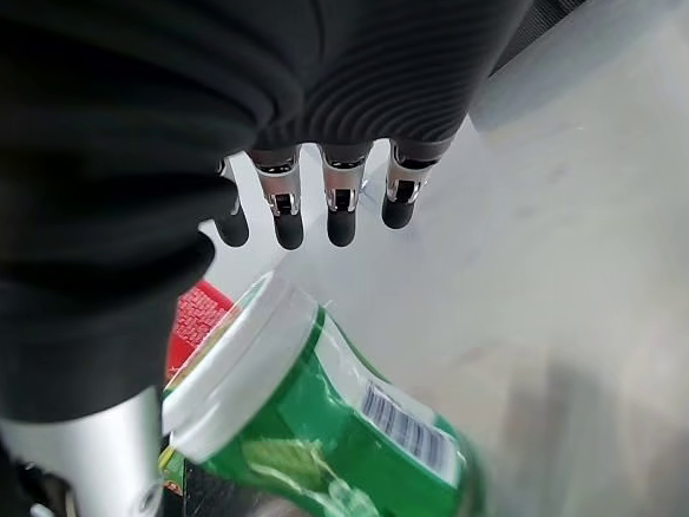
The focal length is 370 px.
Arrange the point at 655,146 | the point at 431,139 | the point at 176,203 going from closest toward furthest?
the point at 176,203 < the point at 431,139 < the point at 655,146

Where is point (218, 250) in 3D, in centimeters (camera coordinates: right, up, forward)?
(-33.3, 2.0, 97.3)

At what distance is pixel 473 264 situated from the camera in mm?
249

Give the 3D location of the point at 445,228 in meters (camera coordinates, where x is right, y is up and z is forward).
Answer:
(0.086, 0.025, 0.324)

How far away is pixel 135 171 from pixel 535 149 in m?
0.32

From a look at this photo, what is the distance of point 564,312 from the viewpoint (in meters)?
0.17

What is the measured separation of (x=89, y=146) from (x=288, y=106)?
3.4cm

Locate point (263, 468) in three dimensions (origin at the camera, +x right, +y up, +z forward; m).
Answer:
(-0.022, -0.058, 0.100)

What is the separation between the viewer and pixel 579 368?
144 millimetres

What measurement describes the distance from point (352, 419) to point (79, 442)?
0.229 ft

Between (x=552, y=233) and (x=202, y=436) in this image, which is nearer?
(x=202, y=436)

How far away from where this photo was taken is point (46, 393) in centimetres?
5.6

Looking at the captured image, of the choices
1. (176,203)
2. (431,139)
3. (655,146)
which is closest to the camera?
(176,203)

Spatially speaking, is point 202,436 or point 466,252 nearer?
point 202,436

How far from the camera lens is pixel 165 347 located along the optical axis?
2.57 inches

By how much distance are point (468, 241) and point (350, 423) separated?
0.20 m

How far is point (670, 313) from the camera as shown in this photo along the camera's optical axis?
5.27 inches

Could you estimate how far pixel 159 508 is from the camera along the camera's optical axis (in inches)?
3.73

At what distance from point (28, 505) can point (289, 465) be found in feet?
0.20

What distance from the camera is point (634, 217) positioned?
0.18 m

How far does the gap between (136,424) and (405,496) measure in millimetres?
86

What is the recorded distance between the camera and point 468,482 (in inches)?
5.19

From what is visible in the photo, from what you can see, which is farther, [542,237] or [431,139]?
[542,237]
